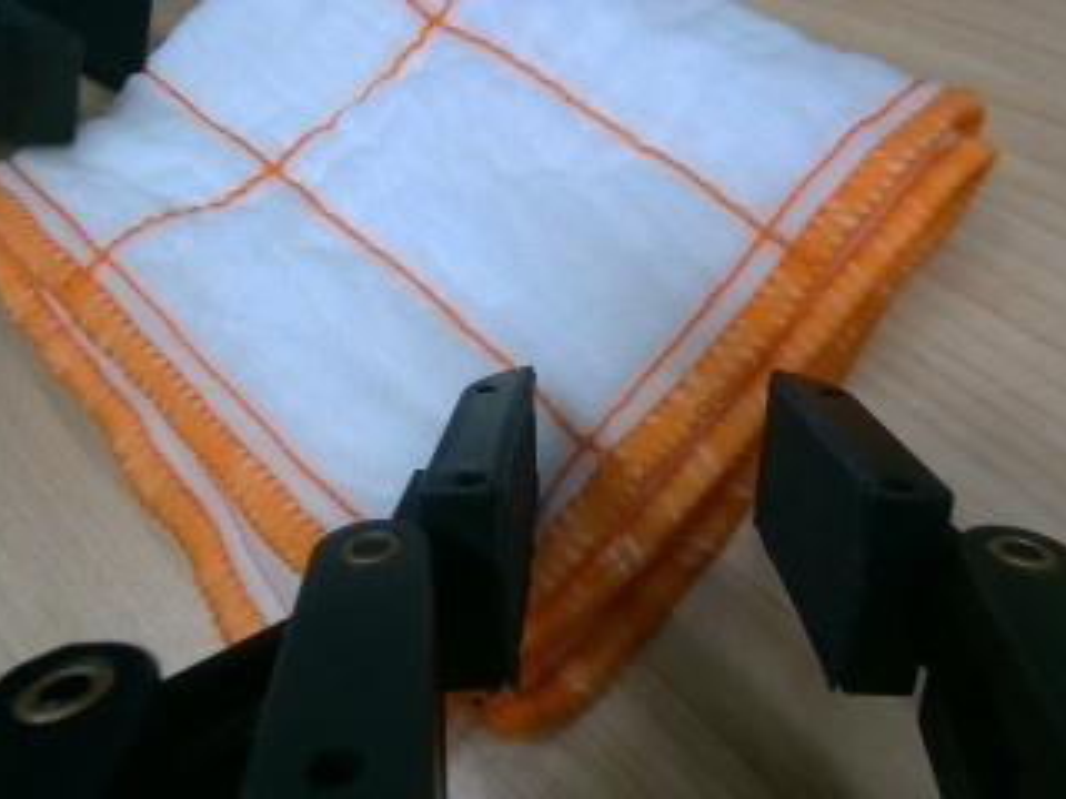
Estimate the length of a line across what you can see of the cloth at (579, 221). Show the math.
Actual size ~ 13.7 cm
Opposite edges: (161, 515), (829, 46)
Apparent size = sqrt((829 - 161)**2 + (515 - 46)**2) = 816 px
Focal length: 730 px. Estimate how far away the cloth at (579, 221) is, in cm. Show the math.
Distance from the camera = focal length * actual size / apparent size = 730 * 13.7 / 816 = 12.3 cm
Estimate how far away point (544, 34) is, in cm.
13.3
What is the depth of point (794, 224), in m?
0.11
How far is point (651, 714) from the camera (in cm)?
10.4
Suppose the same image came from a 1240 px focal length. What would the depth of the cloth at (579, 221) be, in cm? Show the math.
Distance from the camera = focal length * actual size / apparent size = 1240 * 13.7 / 816 = 20.8 cm
